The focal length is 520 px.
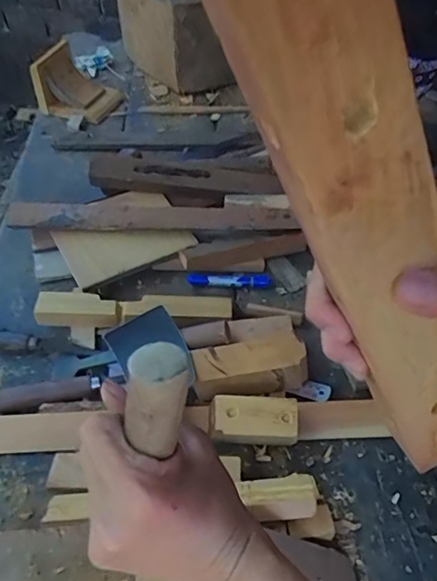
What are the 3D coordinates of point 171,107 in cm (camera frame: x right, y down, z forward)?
(-10.9, -42.8, 124.4)

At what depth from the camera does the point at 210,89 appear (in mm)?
1280

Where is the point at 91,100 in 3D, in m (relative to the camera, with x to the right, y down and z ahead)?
(-0.290, -0.435, 1.221)

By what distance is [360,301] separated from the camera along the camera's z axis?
0.749 feet

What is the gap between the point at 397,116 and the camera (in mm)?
189

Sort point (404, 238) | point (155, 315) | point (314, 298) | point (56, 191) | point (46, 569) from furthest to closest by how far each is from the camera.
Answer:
point (56, 191) → point (155, 315) → point (46, 569) → point (314, 298) → point (404, 238)

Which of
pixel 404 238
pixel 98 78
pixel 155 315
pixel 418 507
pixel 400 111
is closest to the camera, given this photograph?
pixel 400 111

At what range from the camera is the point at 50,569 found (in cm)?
41.7

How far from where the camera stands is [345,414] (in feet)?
2.215

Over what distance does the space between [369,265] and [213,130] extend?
103.3cm

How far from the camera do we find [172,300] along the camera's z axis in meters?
0.779

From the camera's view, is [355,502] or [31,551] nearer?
[31,551]

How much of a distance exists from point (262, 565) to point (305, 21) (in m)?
0.248

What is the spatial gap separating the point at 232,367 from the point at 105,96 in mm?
862

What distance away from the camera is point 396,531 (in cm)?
58.2

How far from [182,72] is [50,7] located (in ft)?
3.267

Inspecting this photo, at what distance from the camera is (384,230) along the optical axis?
211mm

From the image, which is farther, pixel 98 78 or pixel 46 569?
pixel 98 78

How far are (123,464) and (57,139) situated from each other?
1026 mm

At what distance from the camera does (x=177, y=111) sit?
4.065ft

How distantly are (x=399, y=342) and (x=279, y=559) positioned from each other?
131mm

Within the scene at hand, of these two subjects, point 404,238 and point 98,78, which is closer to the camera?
point 404,238

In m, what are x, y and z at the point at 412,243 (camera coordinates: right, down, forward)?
(0.083, -0.020, 0.221)
